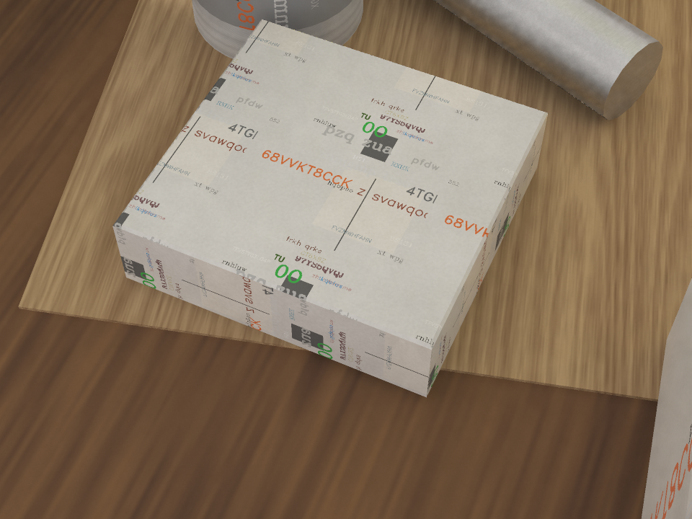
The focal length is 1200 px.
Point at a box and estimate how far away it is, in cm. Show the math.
Pixel: (334, 202)
Edges: (180, 132), (493, 257)
Size in pixels = √((493 - 180)² + (257 - 132)²) = 337 px
Actual size ≈ 9.1 cm
Distance = focal length · actual size / size in pixels = 1200 · 9.1 / 337 = 32.4 cm
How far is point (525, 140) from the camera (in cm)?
32.4
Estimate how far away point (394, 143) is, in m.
0.323
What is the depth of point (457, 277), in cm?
29.8
